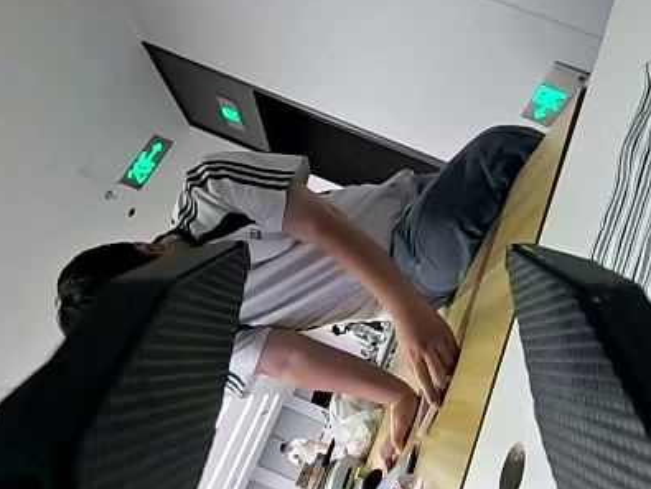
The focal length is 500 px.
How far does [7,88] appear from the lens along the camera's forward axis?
6.910 feet

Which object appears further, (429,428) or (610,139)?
(429,428)

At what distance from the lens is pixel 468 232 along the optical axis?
3.273ft

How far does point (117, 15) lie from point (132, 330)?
9.055 ft

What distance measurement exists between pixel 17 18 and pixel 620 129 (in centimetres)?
224.2

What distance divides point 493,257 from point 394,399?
395 mm

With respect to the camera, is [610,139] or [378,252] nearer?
[610,139]

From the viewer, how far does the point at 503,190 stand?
0.919 meters

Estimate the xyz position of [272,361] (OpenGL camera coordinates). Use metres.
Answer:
(-0.107, -0.246, -1.078)

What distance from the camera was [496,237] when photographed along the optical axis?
0.866m

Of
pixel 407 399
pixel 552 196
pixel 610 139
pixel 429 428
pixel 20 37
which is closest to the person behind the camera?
pixel 610 139

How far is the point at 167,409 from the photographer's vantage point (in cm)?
7.5

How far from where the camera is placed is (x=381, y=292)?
898mm

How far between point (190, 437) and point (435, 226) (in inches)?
38.66

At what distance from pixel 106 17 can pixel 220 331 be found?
2.689 m

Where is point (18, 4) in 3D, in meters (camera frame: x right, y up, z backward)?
(-1.128, 0.898, -1.995)

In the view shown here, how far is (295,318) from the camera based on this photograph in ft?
3.669

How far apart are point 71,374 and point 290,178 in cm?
97.2

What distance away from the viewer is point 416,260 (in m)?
1.084

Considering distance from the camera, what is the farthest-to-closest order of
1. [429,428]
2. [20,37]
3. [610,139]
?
[20,37] > [429,428] > [610,139]

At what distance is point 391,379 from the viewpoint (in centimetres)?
106.6

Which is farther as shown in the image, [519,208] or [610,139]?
[519,208]

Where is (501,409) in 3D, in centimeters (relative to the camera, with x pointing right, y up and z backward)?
(17.2, -16.1, -47.2)
